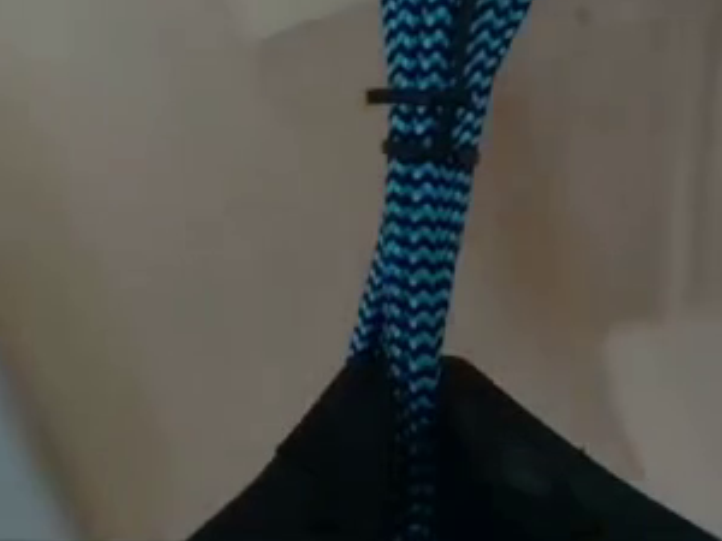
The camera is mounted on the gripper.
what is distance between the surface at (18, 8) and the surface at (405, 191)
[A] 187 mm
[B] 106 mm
[B]

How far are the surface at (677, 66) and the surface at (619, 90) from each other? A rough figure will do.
11 mm

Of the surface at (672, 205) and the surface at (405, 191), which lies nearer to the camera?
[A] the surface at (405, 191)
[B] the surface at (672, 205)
[A]

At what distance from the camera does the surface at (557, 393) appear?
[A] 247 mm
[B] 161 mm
[B]

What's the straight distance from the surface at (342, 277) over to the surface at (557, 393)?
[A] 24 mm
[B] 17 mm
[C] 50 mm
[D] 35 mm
[C]

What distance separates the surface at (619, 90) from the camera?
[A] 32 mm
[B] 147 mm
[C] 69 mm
[B]

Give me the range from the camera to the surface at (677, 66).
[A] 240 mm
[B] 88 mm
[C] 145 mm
[C]

